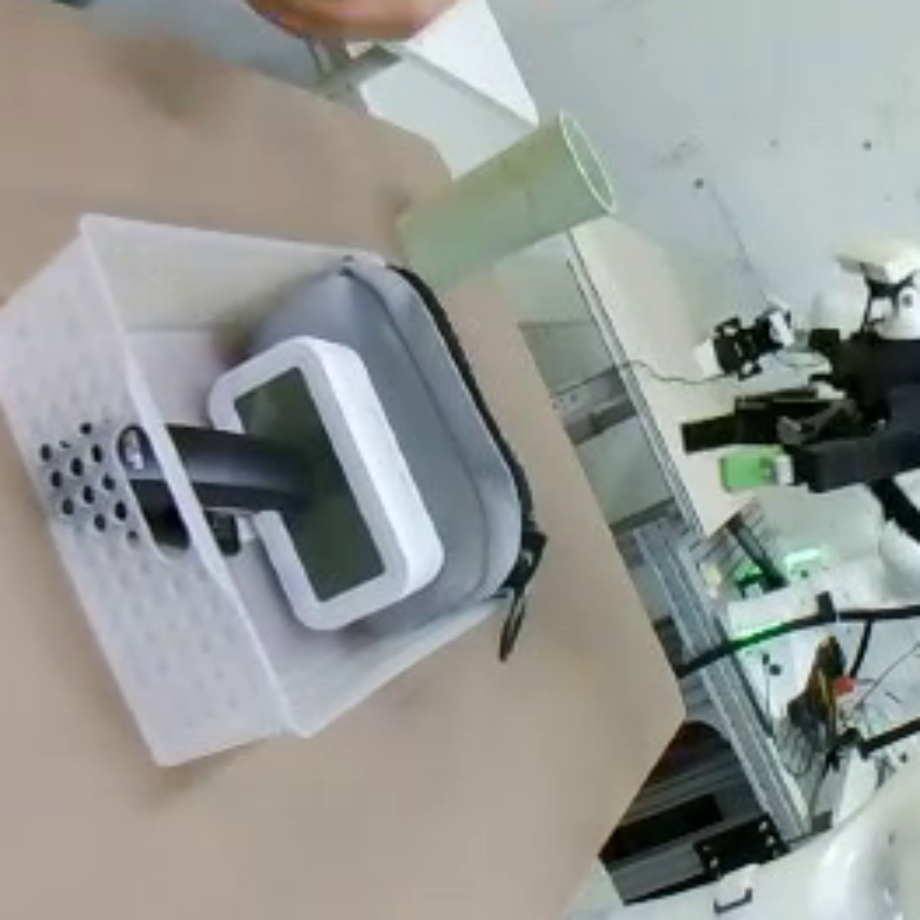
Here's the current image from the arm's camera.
> For the pale green cup to end up at the basket @ x=180, y=631, does it shift right or left?
left
> The pale green cup doesn't move. Which direction in the frame, up or down, does the basket @ x=180, y=631 have to travel to reach it?
up
> Imagine the robot picked up the pale green cup and placed it at the basket @ x=180, y=631. Would it have moved the object closer to the camera or farther from the camera?
closer
> Would a 5 centimetres gap between the fingers be wide enough for the pale green cup?
no
